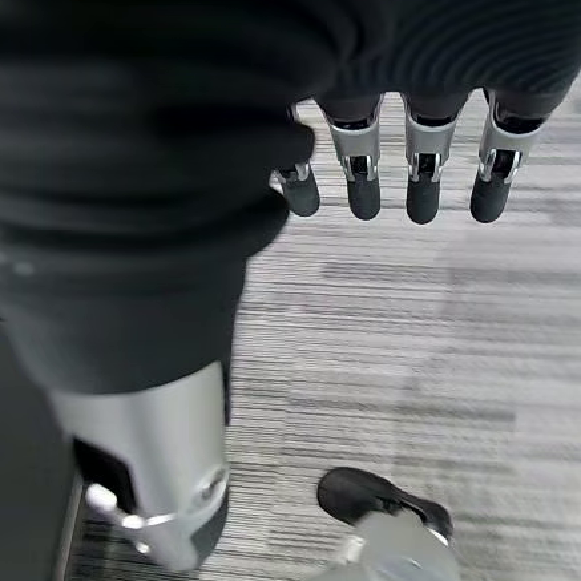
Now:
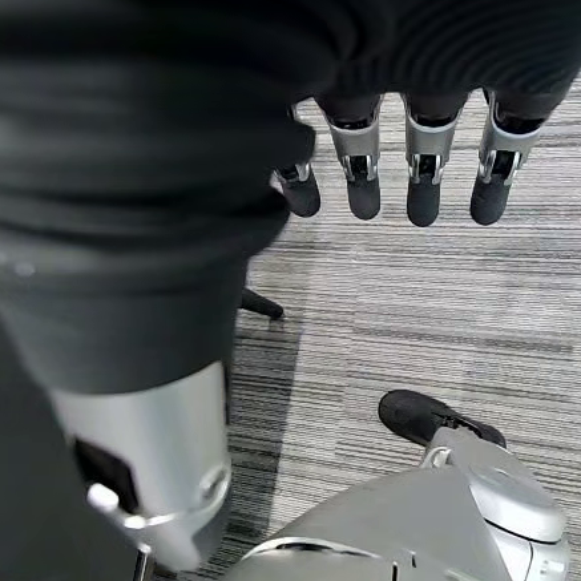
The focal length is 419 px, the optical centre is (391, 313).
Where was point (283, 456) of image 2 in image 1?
hidden
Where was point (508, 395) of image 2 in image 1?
[452, 468]
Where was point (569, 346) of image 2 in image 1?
[511, 414]
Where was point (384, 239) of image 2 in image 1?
[324, 300]
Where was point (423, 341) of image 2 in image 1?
[365, 411]
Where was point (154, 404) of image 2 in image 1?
on the gripper
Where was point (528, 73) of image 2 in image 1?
on the gripper
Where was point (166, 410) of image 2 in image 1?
on the gripper
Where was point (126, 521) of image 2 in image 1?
on the gripper
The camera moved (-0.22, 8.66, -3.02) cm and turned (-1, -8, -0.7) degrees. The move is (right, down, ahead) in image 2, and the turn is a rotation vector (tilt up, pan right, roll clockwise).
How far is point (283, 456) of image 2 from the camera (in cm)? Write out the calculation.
In image 1: hidden, so can't triangulate
Depth ~ 64.5 cm
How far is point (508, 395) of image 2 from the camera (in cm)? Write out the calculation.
In image 1: (452, 468)
Lens distortion: small
Without the rotation = (452, 468) rotated by (1, 8, 0.7) degrees = (511, 465)
Parallax in y = 465 - 395 = 70 px
Pixels from centre = 465 - 313 = 152 px
Depth = (focal length * move down - pixels from centre * move ahead) / parallax = (419 * 8.66 - 152 * (-3.02)) / 70 = (3628.54 - (-459.04)) / 70 = 4087.58 / 70 = 58.4 cm
